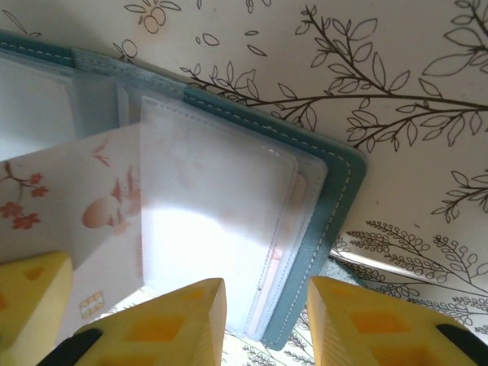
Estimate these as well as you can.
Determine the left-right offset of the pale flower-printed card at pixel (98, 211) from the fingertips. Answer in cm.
left 5.5
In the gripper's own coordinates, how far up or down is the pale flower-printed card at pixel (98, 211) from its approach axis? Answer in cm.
up 1.6
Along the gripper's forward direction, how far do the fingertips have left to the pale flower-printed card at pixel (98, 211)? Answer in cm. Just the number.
1.9
